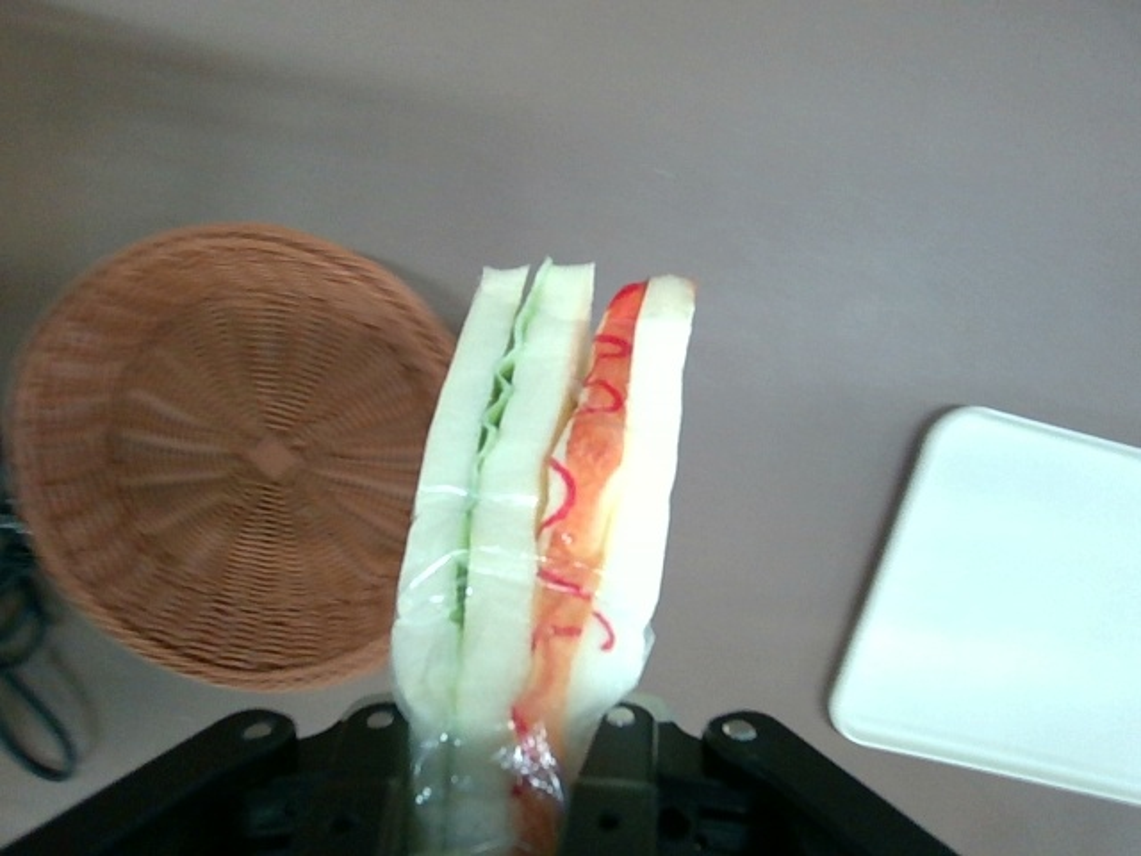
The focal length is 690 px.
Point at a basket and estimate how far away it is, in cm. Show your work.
Location: (223, 396)
Endpoints: (169, 668), (263, 227)
Apparent size = sqrt((263 - 169)^2 + (668 - 227)^2) = 451 px
Real size: about 28.6 cm
Distance from the camera = focal length * real size / apparent size = 690 * 28.6 / 451 = 43.8 cm
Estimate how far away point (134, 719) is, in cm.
50.8
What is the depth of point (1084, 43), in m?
0.434
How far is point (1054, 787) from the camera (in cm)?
54.2
